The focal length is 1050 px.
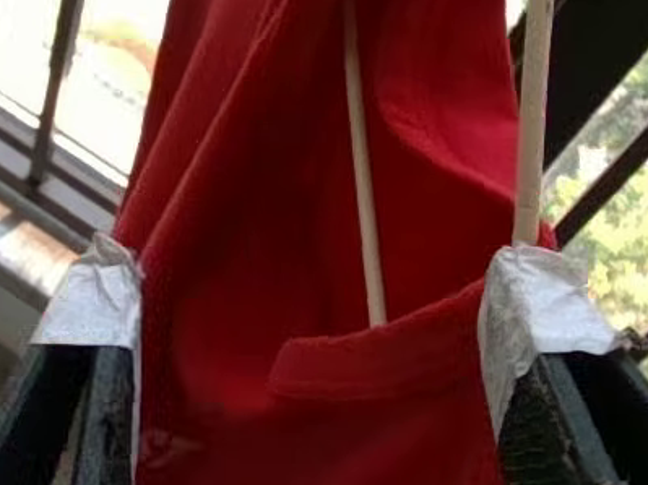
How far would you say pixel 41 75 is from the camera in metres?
1.13

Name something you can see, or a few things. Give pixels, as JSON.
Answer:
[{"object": "red garment", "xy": [320, 213]}]

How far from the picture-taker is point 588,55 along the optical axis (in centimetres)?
82.5

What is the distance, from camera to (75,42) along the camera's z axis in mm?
1046

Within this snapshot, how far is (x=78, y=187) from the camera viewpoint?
1.19 metres

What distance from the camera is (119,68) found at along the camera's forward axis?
3.529ft
